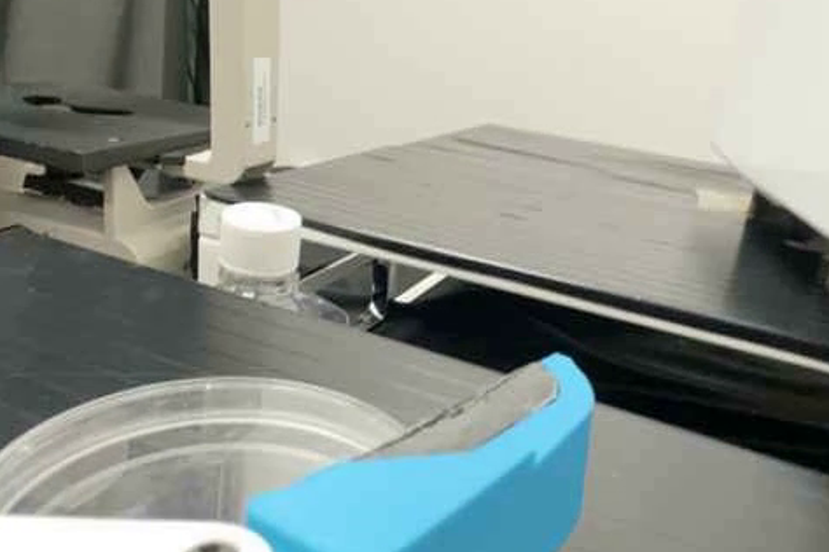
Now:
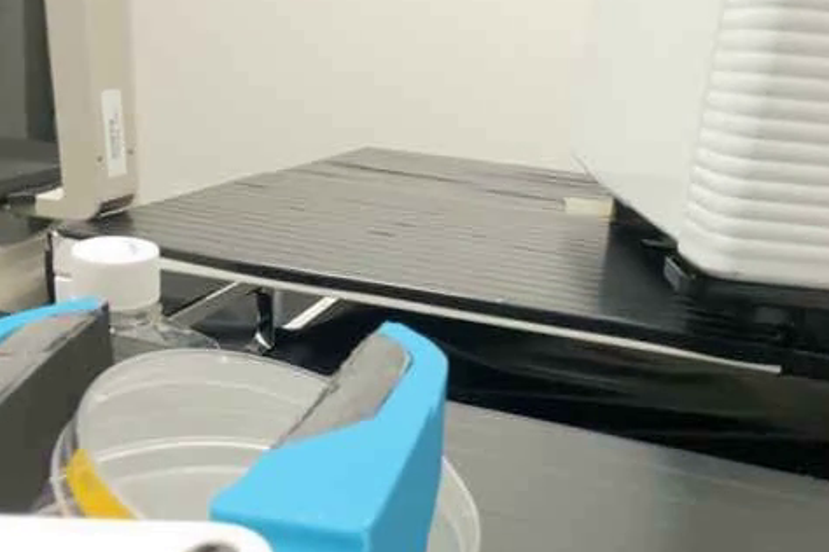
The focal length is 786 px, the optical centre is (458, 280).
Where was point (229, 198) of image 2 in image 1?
[361, 169]
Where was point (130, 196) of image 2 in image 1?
[270, 162]
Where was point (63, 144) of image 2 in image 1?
[215, 109]
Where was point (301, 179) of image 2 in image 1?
[428, 153]
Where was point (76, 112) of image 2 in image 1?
[228, 78]
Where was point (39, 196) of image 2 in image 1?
[189, 157]
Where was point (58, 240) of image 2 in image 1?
[205, 202]
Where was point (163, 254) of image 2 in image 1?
[303, 223]
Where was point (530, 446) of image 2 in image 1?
[685, 462]
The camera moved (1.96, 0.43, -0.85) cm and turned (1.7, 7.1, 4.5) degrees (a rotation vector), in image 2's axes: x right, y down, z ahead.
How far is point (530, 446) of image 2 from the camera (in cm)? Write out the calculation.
In image 1: (685, 462)
Lens distortion: small
Without the rotation = (685, 462) rotated by (-1.7, -7.1, -4.5) degrees = (598, 467)
Shift in x = 598 - 530 = 68 px
Pixels from centre = 598 - 458 = 140 px
Depth = (focal length × move right - pixels from centre × move ahead) / shift = (786 × 1.96 - 140 × (-0.85)) / 68 = (1540.56 - (-119)) / 68 = 1659.56 / 68 = 24.4 cm
